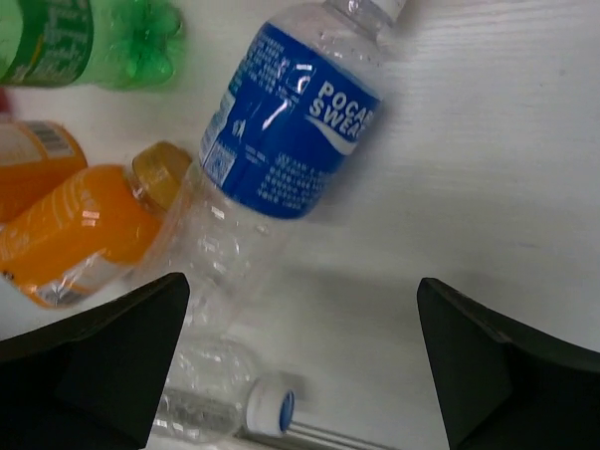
| the green bottle lateral position vs fingertips | left 9 cm |
| the green bottle axial distance ahead of gripper | 10 cm |
